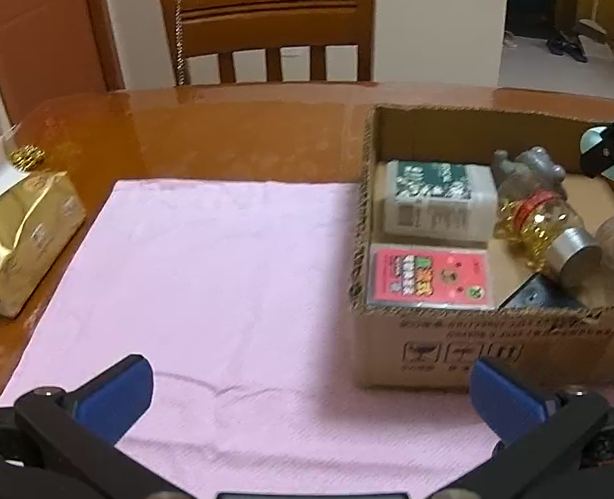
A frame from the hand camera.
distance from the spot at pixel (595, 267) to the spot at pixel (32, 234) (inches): 17.3
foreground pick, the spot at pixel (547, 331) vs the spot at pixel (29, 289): spot at pixel (547, 331)
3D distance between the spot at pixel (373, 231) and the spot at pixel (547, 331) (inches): 6.5
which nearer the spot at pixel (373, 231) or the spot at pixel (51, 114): spot at pixel (373, 231)
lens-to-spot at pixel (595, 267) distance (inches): 12.0
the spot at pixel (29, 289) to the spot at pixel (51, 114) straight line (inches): 15.7
